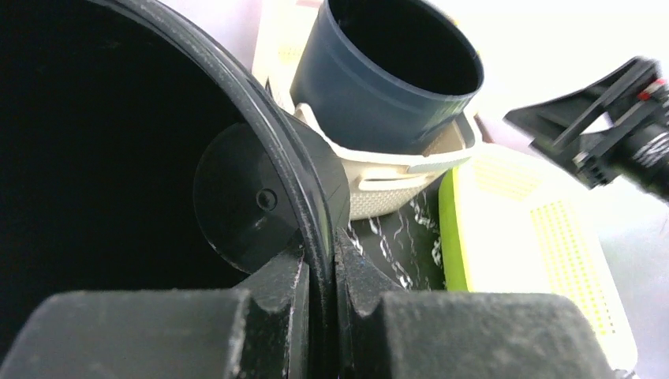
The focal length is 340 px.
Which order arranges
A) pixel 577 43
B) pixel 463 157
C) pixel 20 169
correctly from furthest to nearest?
pixel 577 43, pixel 463 157, pixel 20 169

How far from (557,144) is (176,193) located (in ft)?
1.10

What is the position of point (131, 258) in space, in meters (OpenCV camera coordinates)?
(-0.110, 0.037, 0.189)

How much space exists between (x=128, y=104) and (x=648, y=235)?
0.76 metres

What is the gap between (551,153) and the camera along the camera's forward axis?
0.36 metres

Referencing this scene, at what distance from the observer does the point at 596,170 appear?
13.39 inches

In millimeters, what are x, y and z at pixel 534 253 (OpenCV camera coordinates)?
(402, 118, 660)

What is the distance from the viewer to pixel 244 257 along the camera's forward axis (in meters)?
0.19

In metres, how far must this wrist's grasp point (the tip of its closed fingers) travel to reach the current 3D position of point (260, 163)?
0.06

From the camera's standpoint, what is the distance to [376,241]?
0.57 metres

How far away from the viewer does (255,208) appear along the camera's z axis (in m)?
0.19

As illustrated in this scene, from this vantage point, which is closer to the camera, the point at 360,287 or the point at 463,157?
the point at 360,287

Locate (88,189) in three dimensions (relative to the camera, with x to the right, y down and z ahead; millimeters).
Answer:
(-126, -2, 178)

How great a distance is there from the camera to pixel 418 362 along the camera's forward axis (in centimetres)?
3.2

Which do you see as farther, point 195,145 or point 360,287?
point 195,145

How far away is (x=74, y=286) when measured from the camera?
0.17 metres

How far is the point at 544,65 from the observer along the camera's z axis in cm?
68.6

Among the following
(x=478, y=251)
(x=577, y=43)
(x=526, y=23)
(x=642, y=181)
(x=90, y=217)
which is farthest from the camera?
(x=526, y=23)

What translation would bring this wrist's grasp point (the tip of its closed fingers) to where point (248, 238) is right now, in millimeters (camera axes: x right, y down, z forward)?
(-42, 6, 40)

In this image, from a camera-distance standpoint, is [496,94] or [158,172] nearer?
[158,172]

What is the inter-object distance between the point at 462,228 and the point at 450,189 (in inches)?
3.34

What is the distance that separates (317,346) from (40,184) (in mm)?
157

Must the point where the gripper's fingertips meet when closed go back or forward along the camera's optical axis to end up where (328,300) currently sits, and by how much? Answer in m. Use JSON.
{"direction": "back", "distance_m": 0.050}

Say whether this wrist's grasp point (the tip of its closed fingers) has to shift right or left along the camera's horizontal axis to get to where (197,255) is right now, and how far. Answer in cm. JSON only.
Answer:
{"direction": "left", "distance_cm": 7.4}

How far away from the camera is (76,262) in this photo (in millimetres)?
175

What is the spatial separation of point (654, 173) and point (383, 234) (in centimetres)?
35.2

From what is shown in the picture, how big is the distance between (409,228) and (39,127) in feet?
1.76
